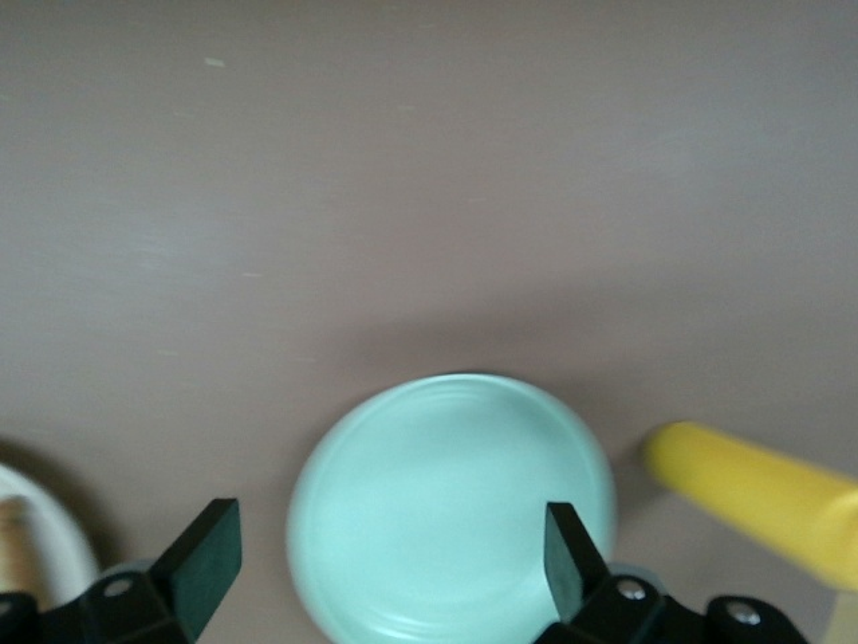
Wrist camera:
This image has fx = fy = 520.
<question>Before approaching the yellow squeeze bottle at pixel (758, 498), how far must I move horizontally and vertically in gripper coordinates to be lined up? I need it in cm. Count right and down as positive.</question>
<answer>[18, 4]</answer>
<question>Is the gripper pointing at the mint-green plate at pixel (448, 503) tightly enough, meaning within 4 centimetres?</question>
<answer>No</answer>
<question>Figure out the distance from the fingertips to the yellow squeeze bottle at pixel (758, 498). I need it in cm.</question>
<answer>21</answer>
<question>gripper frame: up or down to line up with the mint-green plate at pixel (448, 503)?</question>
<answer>down</answer>
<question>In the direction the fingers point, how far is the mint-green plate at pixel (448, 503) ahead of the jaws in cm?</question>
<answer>17</answer>
